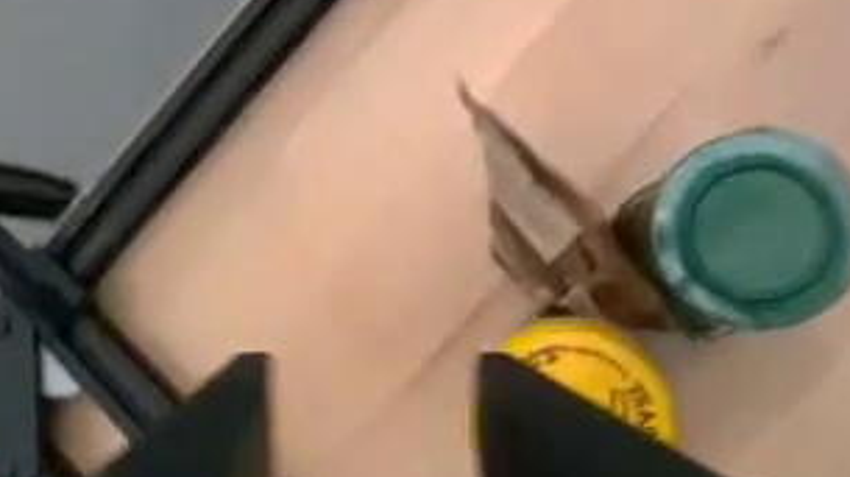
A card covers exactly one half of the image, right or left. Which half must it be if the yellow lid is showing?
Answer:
Left
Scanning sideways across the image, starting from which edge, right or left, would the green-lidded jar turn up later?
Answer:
Left
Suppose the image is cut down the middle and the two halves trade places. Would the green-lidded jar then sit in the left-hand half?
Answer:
Yes
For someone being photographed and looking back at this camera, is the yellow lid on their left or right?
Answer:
Left
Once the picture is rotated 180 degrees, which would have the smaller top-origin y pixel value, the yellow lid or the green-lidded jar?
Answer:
The yellow lid
